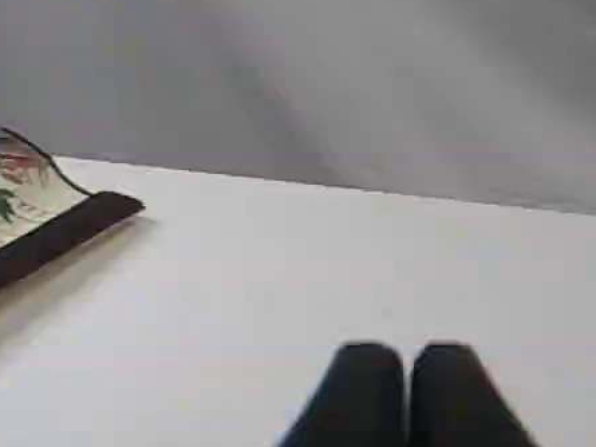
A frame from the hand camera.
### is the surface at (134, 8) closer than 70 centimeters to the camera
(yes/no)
No

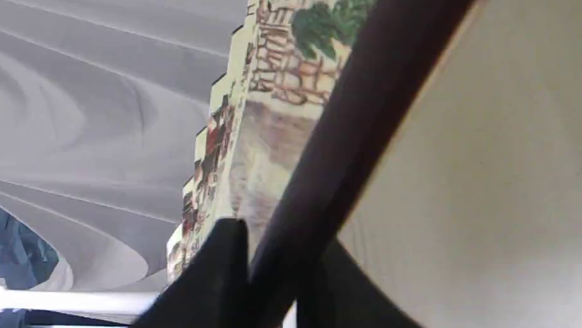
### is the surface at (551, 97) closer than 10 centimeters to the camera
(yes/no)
No

